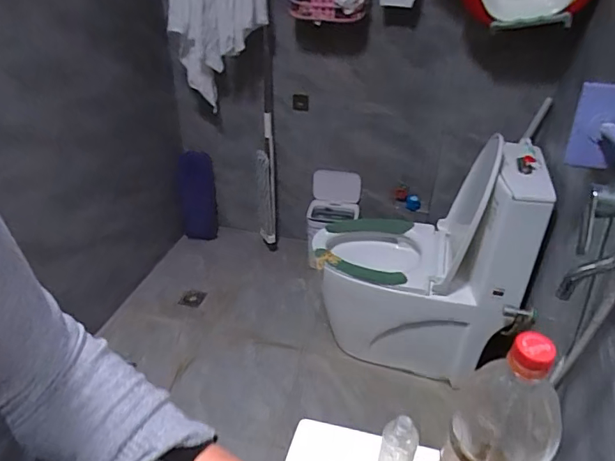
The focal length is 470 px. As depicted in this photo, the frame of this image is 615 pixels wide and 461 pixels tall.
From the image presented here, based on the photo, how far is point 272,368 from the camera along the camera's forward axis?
1.647 metres

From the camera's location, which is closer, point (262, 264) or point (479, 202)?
point (479, 202)

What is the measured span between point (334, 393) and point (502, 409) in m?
1.276

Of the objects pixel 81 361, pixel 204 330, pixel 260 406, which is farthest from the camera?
pixel 204 330

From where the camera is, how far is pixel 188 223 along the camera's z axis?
2184 millimetres

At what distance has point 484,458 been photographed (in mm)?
388

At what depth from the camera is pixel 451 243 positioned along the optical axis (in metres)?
1.659

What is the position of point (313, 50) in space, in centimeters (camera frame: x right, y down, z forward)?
(2.1, -63.4, 163.6)

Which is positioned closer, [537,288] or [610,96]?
[610,96]

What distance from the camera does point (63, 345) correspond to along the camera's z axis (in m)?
0.353

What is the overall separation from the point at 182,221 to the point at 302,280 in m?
0.610

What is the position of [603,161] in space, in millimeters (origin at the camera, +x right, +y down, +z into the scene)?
(620, -144, 950)

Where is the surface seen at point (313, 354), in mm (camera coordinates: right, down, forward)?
(25, 469, 1755)

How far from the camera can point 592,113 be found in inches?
34.42

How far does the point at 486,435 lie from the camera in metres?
0.376

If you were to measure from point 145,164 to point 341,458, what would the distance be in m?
1.618

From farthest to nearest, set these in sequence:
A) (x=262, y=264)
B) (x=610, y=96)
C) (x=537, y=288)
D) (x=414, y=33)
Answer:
(x=262, y=264), (x=414, y=33), (x=537, y=288), (x=610, y=96)

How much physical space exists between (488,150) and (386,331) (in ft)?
2.285

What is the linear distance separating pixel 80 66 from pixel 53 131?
0.213 m

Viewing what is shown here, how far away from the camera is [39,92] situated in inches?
53.84

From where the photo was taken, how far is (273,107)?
5.979 ft

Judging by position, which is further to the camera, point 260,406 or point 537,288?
point 260,406

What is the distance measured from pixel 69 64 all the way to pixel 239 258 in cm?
107.0
